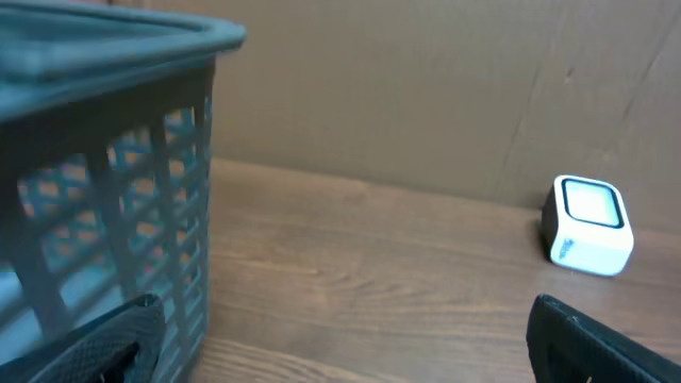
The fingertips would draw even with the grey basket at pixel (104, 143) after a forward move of 6 cm.
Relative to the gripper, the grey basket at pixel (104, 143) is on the left.
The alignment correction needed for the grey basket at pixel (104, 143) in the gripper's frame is 9 cm to the left and 3 cm up.
